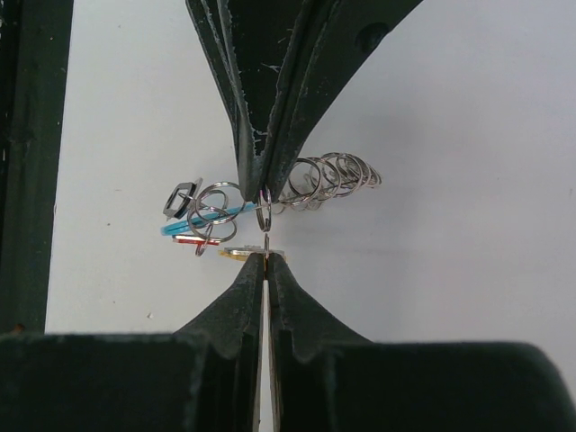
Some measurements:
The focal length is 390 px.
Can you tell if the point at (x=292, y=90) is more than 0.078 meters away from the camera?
Yes

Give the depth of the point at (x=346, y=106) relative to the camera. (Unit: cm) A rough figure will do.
35 centimeters

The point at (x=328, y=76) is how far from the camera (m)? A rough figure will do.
0.10 meters

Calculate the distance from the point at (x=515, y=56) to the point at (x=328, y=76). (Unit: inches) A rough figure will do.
16 inches

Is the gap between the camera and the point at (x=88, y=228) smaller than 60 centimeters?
Yes

